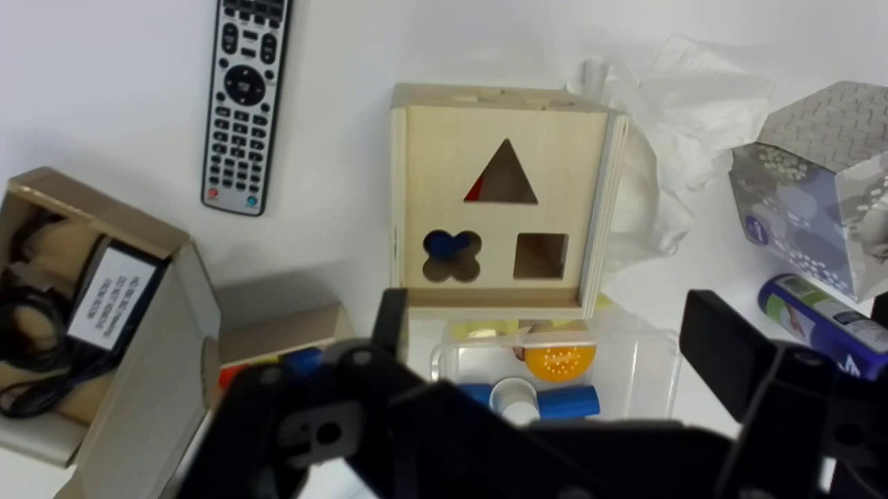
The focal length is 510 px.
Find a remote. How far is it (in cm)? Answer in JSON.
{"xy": [223, 189], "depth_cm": 41.2}
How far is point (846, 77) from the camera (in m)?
0.442
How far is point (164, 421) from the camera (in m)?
0.329
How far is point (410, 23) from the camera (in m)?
0.394
